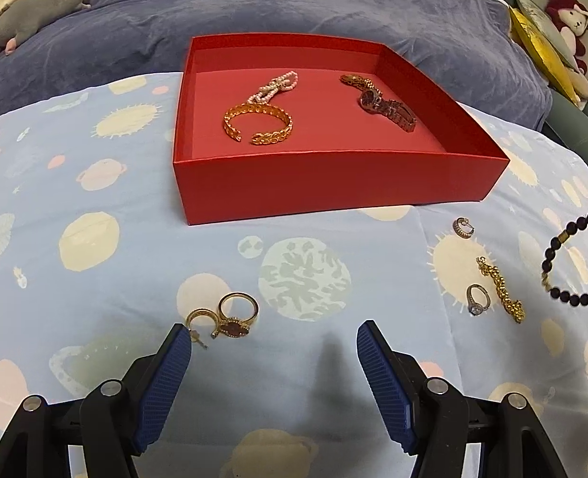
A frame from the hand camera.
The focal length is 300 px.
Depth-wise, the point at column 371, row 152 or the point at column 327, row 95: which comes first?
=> The point at column 371, row 152
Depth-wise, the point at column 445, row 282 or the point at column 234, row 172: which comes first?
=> The point at column 234, row 172
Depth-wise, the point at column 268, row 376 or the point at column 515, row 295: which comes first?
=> The point at column 268, row 376
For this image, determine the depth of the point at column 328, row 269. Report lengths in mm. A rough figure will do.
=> ~166 millimeters
